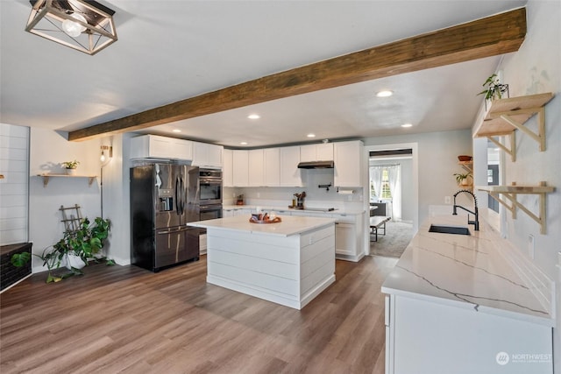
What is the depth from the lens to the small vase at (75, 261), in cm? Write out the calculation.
Opposite edges: (65, 262), (84, 262)
Real size across the line of sight ≈ 30.4 cm
Apparent size = 84 - 65 = 19 px
Focal length ≈ 270 px
Depth = focal length * real size / apparent size = 270 * 30.4 / 19 = 432.0 cm
